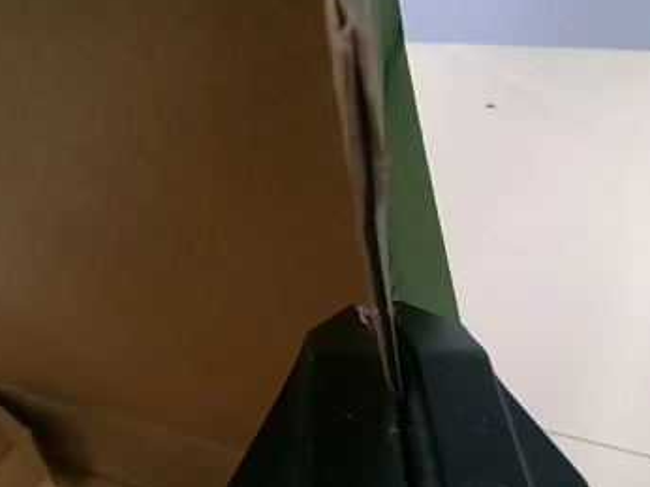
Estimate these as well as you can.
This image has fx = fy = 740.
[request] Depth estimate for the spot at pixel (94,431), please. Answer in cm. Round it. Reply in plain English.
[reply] The z-distance from the camera to the spot at pixel (94,431) is 28 centimeters.
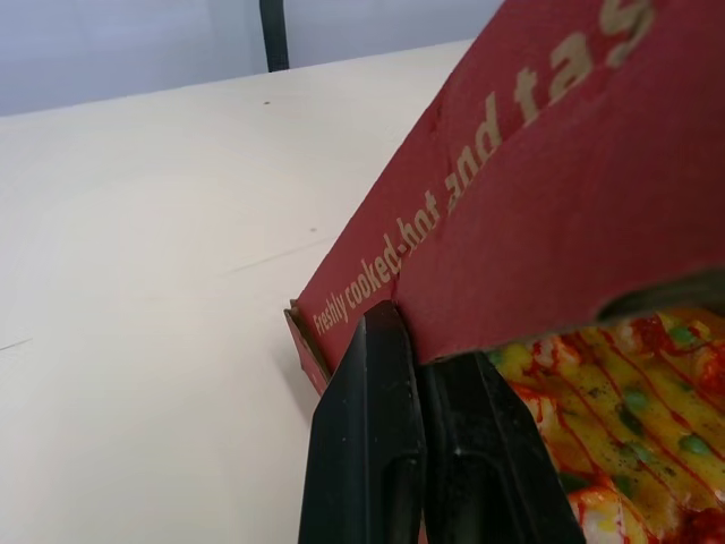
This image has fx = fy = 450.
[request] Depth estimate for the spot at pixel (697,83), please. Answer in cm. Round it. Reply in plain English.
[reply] The z-distance from the camera to the spot at pixel (697,83) is 4 centimeters.
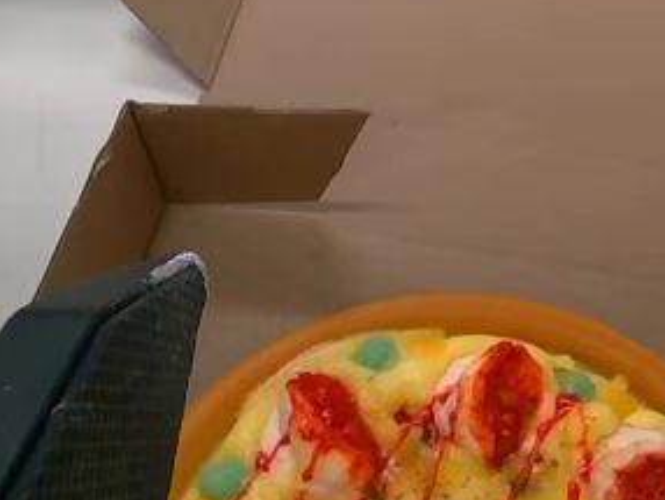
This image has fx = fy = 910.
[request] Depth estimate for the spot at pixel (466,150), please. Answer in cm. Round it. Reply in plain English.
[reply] The z-distance from the camera to the spot at pixel (466,150) is 30 centimeters.
